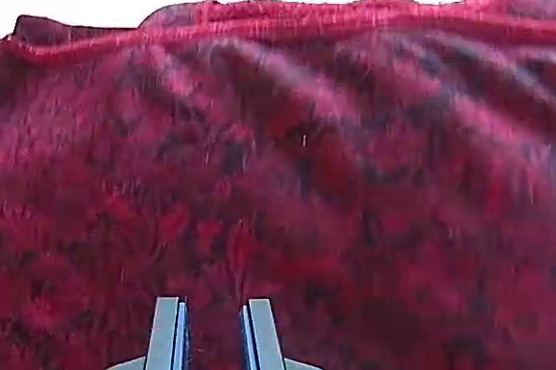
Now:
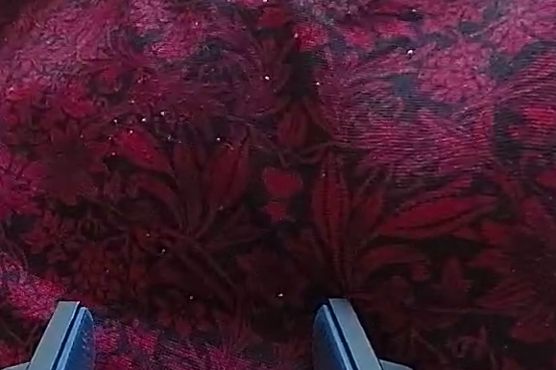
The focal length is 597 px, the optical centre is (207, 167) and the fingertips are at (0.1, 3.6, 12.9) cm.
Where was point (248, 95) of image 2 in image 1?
[195, 172]
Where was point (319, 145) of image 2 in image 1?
[237, 207]
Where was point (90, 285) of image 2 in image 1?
[70, 309]
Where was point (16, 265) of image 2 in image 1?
[25, 287]
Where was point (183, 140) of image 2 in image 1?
[149, 202]
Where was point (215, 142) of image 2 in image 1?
[169, 204]
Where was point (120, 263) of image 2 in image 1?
[94, 287]
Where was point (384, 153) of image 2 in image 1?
[283, 220]
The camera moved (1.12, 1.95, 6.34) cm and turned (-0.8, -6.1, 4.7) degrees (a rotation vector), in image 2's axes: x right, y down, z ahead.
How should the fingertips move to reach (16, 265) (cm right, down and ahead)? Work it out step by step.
In image 1: (25, 287)
Lens distortion: small
Without the rotation = (25, 287) rotated by (0.8, 6.1, -4.7) degrees = (103, 287)
Disparity in x = 103 - 16 = 87 px
Pixels from centre = 103 - 207 = -104 px
Depth = (focal length * move right - pixels from centre * move ahead) / disparity = (597 * 1.12 - (-104) * 6.34) / 87 = (668.64 - (-659.36)) / 87 = 1328 / 87 = 15.3 cm
Right of the camera: about -5.1 cm
Down from the camera: about 2.6 cm
From the fingertips = (right, down, depth) - fingertips = (-5.1, 2.6, 15.3) - (0.1, 3.6, 12.9) = (-5.2, -1.0, 2.4) cm
Between the fingers? no
